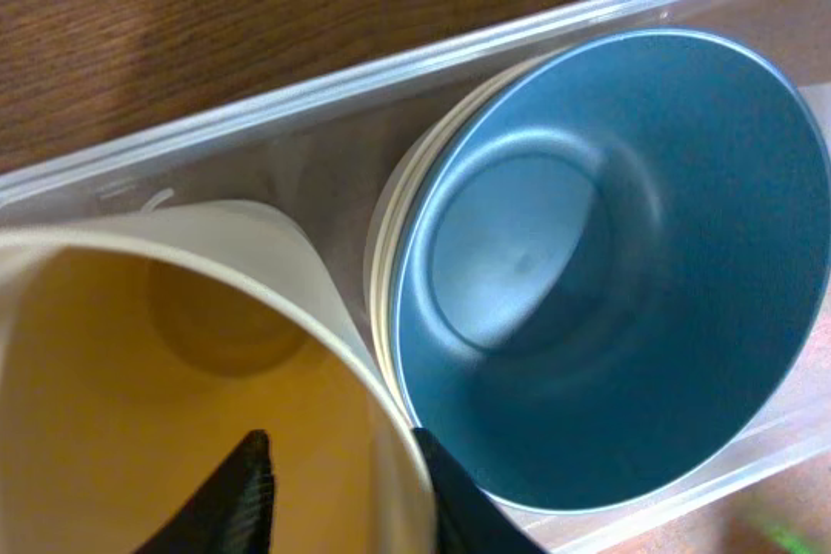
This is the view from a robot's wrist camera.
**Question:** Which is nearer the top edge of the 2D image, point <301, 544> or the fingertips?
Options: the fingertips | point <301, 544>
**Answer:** the fingertips

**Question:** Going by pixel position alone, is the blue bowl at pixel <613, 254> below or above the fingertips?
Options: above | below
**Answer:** above

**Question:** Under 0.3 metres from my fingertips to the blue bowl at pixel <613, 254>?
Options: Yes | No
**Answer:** Yes

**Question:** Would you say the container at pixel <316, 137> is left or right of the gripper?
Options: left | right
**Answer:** left

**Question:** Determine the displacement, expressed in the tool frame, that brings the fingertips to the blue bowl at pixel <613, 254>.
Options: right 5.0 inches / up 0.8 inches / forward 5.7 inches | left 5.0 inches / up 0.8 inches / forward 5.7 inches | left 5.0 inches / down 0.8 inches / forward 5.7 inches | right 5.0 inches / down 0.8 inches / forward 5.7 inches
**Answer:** right 5.0 inches / down 0.8 inches / forward 5.7 inches

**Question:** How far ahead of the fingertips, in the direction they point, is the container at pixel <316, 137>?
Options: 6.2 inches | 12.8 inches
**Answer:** 6.2 inches

